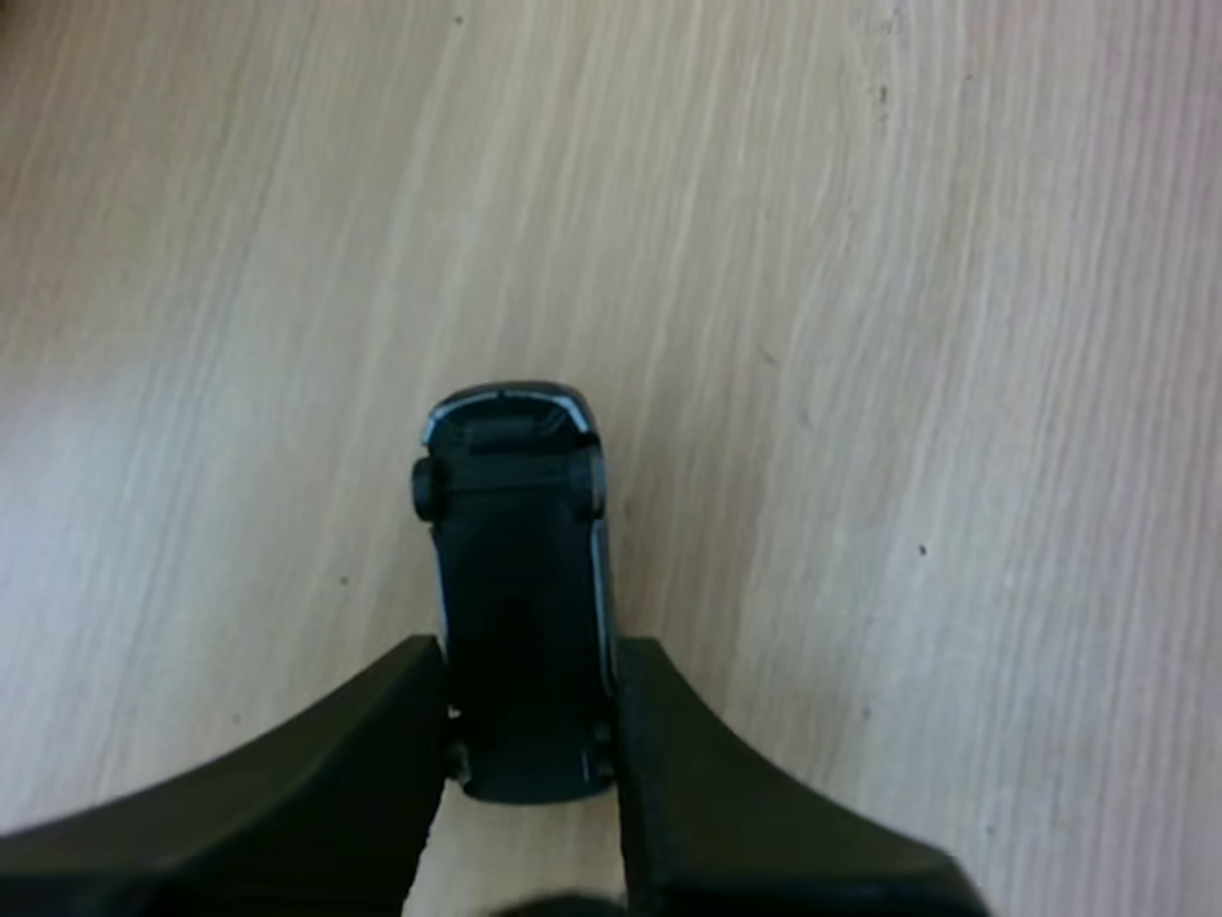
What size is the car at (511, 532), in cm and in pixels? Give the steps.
True span ≈ 6.4 cm
Edges: (503, 385), (527, 803)
Span in the image = √((527 − 503)² + (803 − 385)²) = 419 px
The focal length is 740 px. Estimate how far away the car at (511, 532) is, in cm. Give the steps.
Distance = focal length × true span ÷ span in the image = 740 × 6.4 ÷ 419 = 11.3 cm
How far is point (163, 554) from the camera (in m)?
0.138
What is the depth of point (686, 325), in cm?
13.9
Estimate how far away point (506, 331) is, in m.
0.140
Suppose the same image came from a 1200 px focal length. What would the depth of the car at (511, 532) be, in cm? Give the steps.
Distance = focal length × true span ÷ span in the image = 1200 × 6.4 ÷ 419 = 18.3 cm
